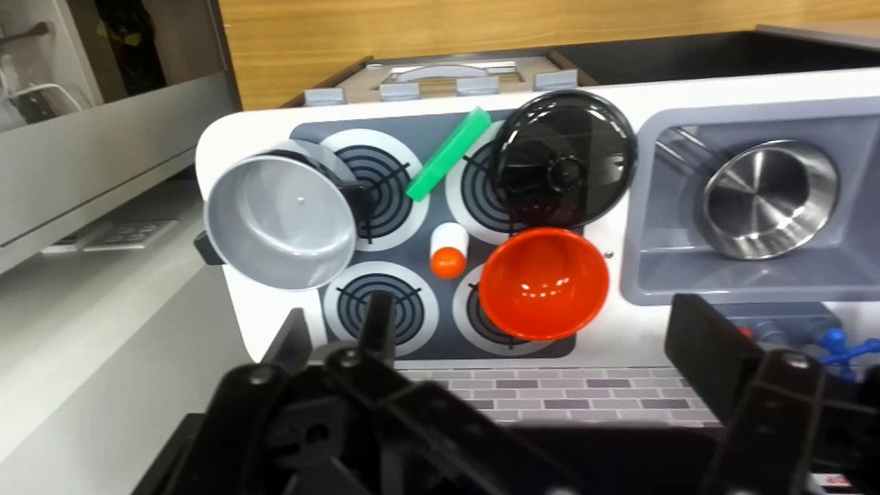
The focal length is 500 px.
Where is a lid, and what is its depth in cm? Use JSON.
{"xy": [543, 152], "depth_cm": 42.2}
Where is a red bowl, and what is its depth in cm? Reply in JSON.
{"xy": [543, 284], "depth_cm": 46.3}
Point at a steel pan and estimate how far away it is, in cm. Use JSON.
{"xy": [770, 199], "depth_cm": 49.4}
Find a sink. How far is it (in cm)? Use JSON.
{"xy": [729, 281], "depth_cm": 50.0}
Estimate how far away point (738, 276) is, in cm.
50.5
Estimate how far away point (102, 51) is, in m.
0.916
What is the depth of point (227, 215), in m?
0.456
